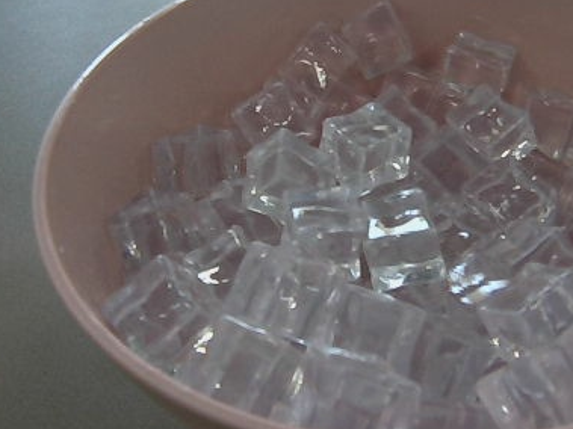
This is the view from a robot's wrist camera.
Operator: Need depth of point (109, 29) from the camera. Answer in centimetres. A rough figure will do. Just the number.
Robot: 43
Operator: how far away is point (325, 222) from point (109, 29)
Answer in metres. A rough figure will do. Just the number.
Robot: 0.26
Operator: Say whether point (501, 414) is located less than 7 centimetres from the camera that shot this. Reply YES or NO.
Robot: NO
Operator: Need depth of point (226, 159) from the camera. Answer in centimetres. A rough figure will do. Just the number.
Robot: 24
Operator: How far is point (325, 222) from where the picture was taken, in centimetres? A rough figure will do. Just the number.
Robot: 22
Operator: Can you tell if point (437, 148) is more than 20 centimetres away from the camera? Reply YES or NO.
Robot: YES
